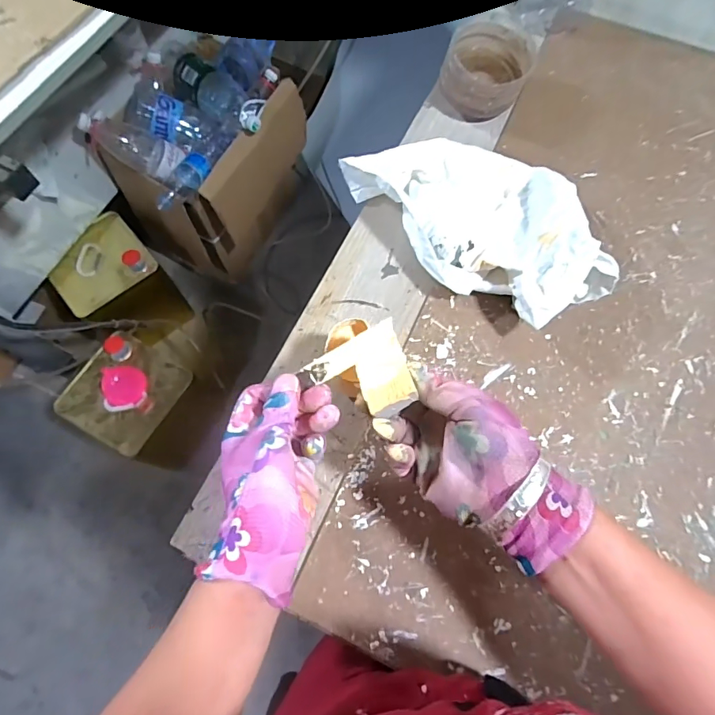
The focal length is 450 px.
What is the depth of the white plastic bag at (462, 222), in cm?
46.7
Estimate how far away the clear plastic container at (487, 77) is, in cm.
55.2
